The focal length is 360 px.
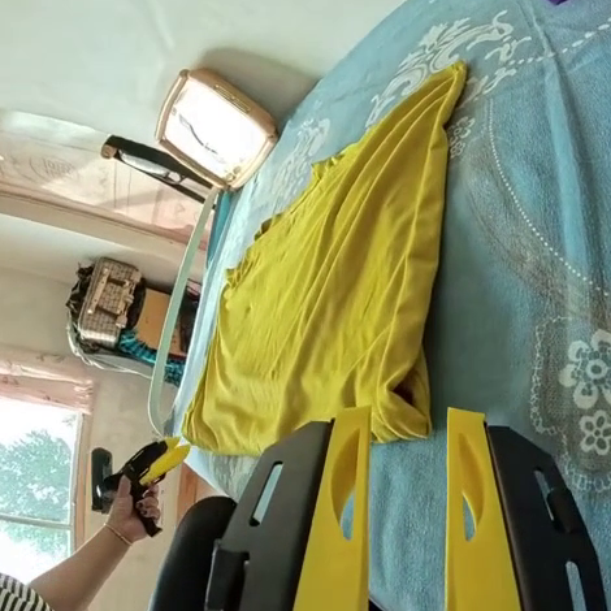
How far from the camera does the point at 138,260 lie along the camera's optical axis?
9.453 feet

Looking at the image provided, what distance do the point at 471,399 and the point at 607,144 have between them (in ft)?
0.713

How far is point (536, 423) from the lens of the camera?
0.555 feet

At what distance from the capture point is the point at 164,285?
324.8 cm

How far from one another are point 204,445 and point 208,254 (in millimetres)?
982

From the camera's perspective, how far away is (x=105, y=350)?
3011 mm

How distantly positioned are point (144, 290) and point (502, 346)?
3.253 meters

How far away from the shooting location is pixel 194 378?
1191mm

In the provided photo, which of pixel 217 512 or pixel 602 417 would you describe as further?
pixel 217 512

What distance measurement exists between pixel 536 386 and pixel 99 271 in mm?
3180

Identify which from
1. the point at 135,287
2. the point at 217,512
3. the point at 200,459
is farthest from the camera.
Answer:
the point at 135,287

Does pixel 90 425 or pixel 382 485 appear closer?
pixel 382 485

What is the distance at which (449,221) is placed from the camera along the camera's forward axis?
12.74 inches

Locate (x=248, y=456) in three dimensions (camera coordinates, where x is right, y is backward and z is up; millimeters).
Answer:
(-98, -546, -230)

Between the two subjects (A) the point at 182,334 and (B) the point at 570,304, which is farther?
(A) the point at 182,334

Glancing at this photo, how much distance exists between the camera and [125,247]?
2.676 metres

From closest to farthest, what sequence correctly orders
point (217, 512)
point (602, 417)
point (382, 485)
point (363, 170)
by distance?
point (602, 417)
point (382, 485)
point (363, 170)
point (217, 512)

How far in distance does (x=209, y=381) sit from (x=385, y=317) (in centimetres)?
61.8

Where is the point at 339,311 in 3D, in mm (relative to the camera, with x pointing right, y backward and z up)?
(37, -407, -6)

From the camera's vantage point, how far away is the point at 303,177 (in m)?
0.834

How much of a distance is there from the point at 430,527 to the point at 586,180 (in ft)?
0.895

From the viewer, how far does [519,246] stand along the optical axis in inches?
9.44

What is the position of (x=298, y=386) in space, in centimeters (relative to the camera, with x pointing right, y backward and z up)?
(-1.0, -42.5, -9.4)
